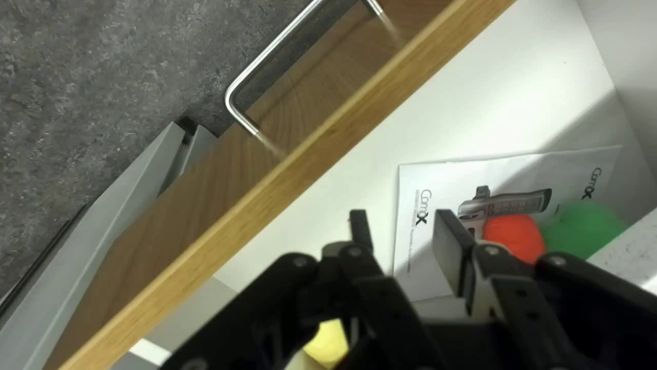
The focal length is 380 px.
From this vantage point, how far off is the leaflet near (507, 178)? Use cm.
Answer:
33.3 centimeters
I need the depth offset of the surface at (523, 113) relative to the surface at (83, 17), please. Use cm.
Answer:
-53.1 centimeters
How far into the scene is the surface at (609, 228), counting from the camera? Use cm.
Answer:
32.0 centimeters
